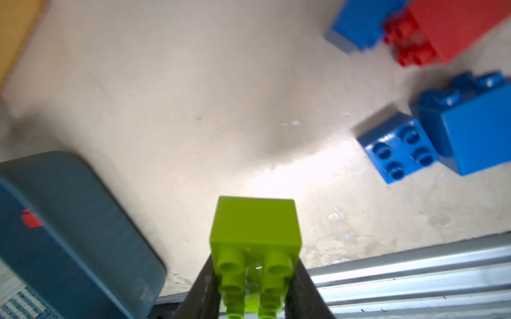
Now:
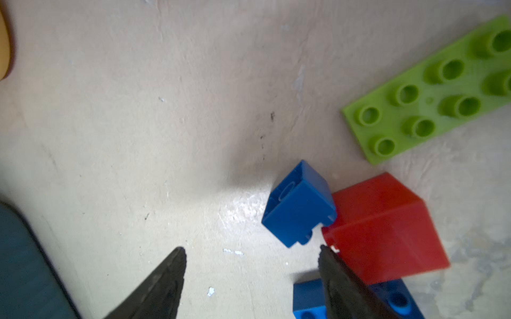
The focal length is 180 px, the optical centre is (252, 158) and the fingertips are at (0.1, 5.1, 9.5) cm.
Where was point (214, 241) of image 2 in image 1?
[270, 120]
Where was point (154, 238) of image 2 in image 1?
[210, 138]
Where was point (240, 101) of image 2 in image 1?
out of view
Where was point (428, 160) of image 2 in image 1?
out of view
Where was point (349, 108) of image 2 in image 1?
out of view
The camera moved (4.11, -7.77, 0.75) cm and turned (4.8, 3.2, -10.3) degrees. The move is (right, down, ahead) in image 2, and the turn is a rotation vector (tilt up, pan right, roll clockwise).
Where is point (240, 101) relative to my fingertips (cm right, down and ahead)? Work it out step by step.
Match in image 1: out of view, so can't triangulate
Depth by eye ≈ 11.1 cm
Right of the camera ≈ -0.7 cm
Down from the camera ≈ -3.3 cm
Offset = (right, down, depth) − fingertips = (-0.7, -3.3, 11.1) − (0.1, 5.1, 9.5) = (-0.8, -8.4, 1.6) cm
Between the fingers? no
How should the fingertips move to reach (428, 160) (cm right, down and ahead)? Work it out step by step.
Match in image 1: out of view, so can't triangulate
Depth by eye ≈ 9.6 cm
Right of the camera = (x − centre x) × depth ÷ focal length = (428 − 252) × 9.6 ÷ 180 = 9.4 cm
Down from the camera = (y − centre y) × depth ÷ focal length = (160 − 158) × 9.6 ÷ 180 = 0.1 cm
Offset = (right, down, depth) − fingertips = (9.4, 0.1, 9.6) − (0.1, 5.1, 9.5) = (9.3, -5.0, 0.1) cm
Between the fingers? no
